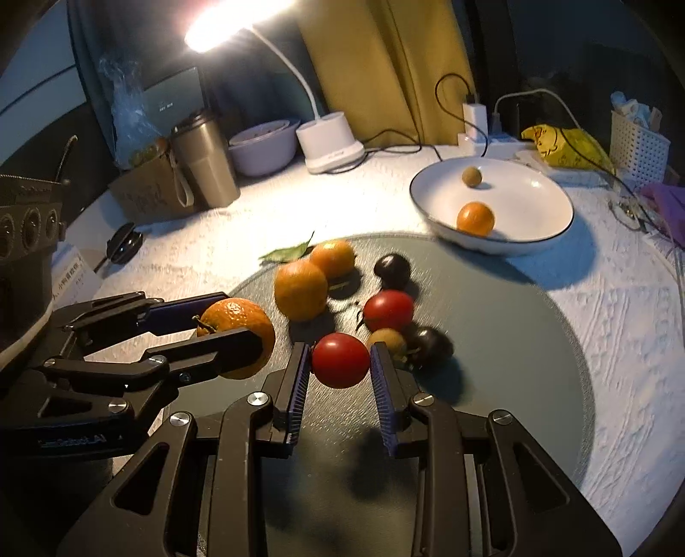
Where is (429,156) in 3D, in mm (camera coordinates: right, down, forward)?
(147, -202, 379)

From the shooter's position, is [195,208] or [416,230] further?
[195,208]

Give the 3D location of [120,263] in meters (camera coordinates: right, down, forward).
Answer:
(-0.415, -0.032, 0.373)

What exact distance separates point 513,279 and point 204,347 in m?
0.211

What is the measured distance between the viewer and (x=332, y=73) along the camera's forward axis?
1.150 ft

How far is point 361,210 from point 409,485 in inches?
10.65

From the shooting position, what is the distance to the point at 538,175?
8.93 inches

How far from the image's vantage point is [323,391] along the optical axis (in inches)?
6.13

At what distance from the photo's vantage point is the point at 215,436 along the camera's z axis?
0.063 meters

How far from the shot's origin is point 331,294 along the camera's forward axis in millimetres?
212

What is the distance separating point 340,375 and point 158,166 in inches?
17.42

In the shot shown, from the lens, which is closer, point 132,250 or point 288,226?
point 288,226

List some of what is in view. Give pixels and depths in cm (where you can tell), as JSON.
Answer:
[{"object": "green leaf", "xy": [287, 254], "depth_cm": 26.4}, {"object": "small brownish fruit", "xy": [472, 177], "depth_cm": 26.2}, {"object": "red tomato", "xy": [341, 361], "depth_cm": 11.1}, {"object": "white bowl", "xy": [527, 197], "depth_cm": 23.3}, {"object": "yellowish fruit", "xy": [386, 342]}, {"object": "white basket", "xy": [638, 142]}]

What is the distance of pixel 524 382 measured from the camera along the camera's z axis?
12.2 cm

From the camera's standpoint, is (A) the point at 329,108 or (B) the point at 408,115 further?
(A) the point at 329,108

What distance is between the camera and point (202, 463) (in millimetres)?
60

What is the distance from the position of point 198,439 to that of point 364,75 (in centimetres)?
48.0

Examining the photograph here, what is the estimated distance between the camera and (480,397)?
4.95 inches
